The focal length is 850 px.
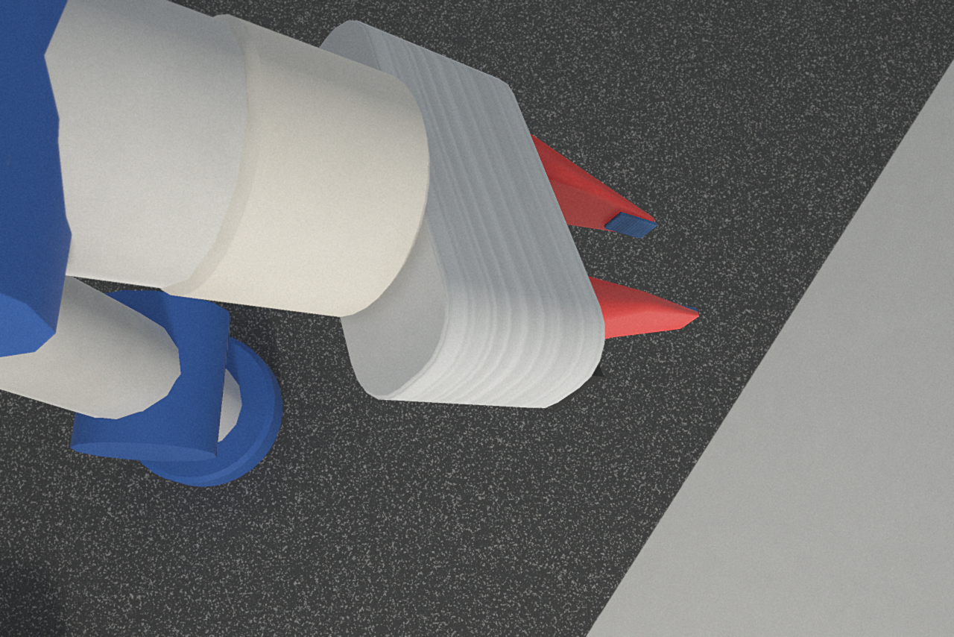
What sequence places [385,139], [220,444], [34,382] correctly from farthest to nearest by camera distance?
1. [220,444]
2. [34,382]
3. [385,139]

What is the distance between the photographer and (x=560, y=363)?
0.25m

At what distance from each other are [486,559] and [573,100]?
1.344ft

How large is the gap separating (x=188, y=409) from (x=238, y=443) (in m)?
0.12

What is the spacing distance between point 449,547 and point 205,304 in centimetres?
26.3

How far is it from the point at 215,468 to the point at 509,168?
0.46 metres

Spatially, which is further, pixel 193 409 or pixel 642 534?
pixel 642 534

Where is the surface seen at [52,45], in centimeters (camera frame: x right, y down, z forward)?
(-8.2, -5.3, 16.5)

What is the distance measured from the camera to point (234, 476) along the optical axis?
661 millimetres

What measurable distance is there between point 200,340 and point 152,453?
8.2cm

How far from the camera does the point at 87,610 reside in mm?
648

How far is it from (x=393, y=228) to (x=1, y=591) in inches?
23.61

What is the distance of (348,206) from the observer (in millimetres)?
210

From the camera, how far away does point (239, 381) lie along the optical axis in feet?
2.17

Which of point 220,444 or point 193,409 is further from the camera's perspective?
point 220,444

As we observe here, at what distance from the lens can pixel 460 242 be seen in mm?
232

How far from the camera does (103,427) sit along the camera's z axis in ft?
1.71

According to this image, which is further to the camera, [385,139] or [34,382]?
[34,382]

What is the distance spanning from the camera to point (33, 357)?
42.1 cm

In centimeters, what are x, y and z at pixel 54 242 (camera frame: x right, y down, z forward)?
(-8.4, -1.5, 16.9)

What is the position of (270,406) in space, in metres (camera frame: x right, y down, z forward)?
(-0.160, 0.069, 0.658)

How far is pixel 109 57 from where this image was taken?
172mm

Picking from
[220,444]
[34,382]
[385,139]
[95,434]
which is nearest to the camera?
[385,139]
